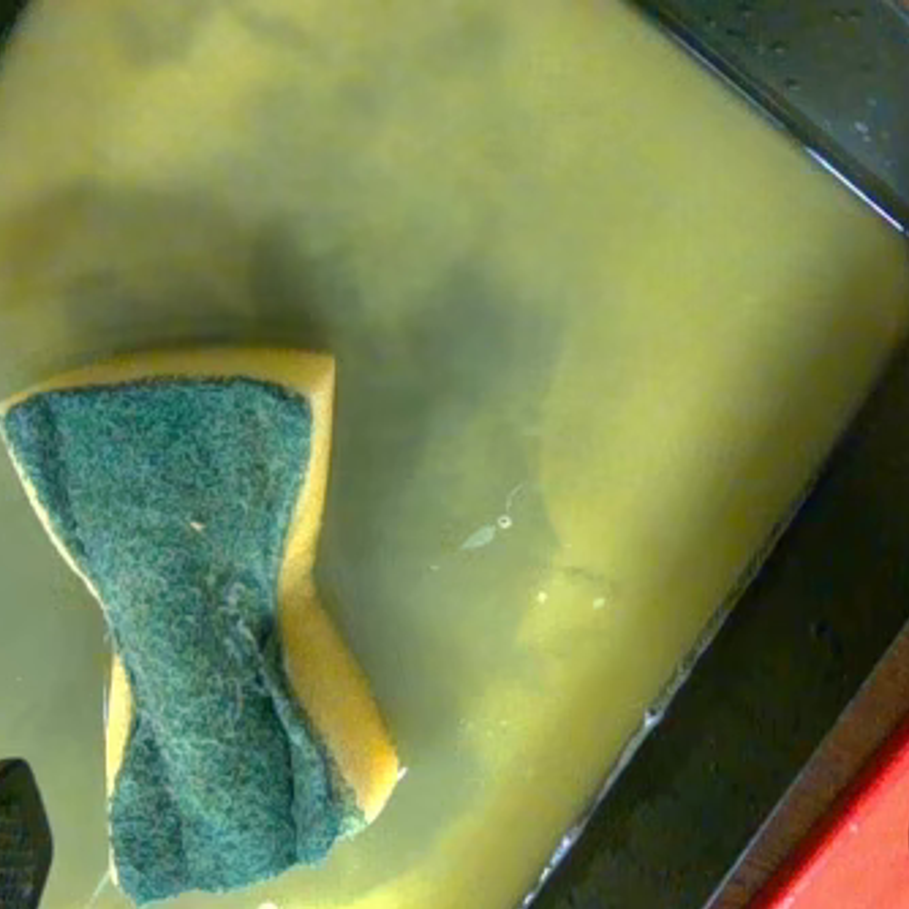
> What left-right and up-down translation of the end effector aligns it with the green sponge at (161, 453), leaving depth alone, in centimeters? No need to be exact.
5 cm left, 2 cm up
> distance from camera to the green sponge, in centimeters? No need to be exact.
14 cm
